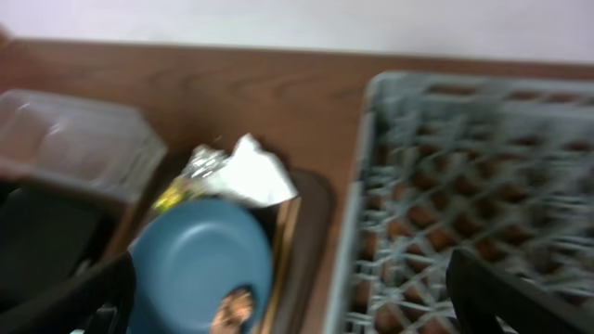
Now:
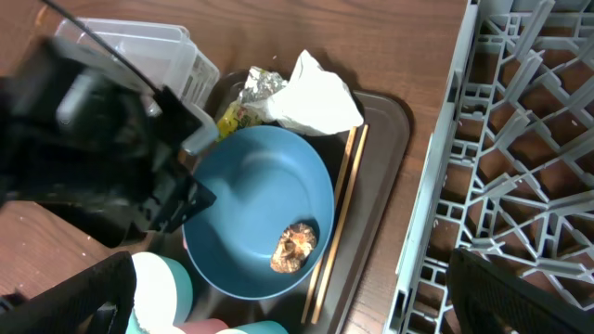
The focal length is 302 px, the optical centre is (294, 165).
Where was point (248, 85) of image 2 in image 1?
[191, 163]
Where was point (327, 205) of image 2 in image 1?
[265, 269]
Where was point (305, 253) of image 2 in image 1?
[243, 318]
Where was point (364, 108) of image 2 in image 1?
[297, 182]
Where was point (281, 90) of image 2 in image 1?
[223, 167]
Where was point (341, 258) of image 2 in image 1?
[278, 320]
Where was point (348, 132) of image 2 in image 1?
[282, 204]
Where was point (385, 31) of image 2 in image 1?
[311, 123]
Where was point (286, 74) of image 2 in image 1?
[227, 154]
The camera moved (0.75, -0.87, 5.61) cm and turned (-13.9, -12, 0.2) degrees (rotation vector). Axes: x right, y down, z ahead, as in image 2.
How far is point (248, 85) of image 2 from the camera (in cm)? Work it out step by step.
Match in image 1: (191, 163)
Lens distortion: small
With the camera's turn undone = (191, 163) rotated by (13.9, 12, -0.2) degrees = (256, 90)
Parallax in x = 256 - 248 = 8 px, too small to triangulate
Depth ≈ 43.3 cm
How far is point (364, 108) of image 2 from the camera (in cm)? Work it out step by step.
Match in image 1: (297, 182)
Lens distortion: small
With the camera's turn undone = (297, 182) rotated by (13.9, 12, -0.2) degrees = (362, 107)
Parallax in x = 362 - 364 = -2 px, too small to triangulate
Depth ≈ 38.3 cm
